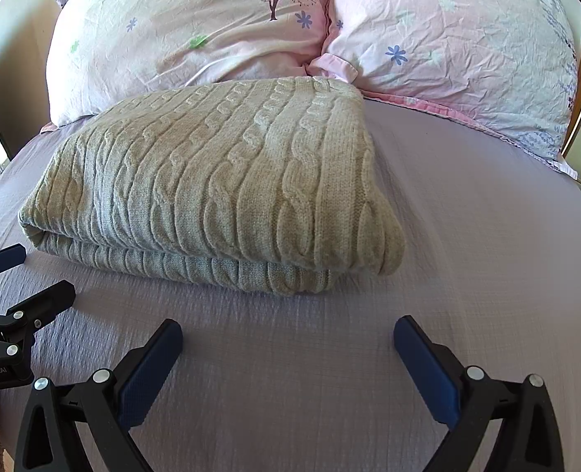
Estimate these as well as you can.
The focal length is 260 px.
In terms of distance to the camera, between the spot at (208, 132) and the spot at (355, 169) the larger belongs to the spot at (208, 132).
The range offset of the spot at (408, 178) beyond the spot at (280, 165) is 8.5 centimetres.
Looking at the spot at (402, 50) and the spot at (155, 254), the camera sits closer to the spot at (155, 254).
